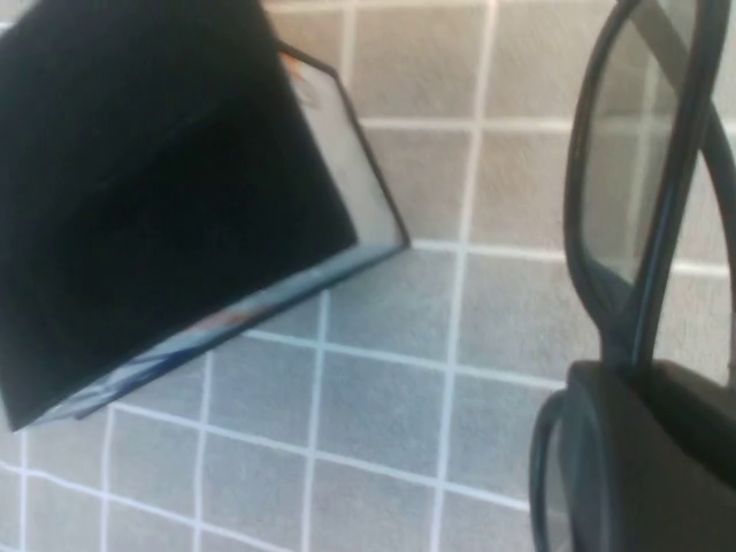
The surface at (515, 177) has a depth from the camera of 8.9 inches.
The distance between the lens and the surface at (237, 427) is 11.0 inches.
The depth offset of the surface at (290, 527) relative to the surface at (528, 401) is 1.7 inches.
The direct distance between the surface at (528, 401) and the surface at (237, 427) works out to 4.7 inches.
Of the surface at (33, 475) and the surface at (409, 497), the shallower in depth is the surface at (409, 497).
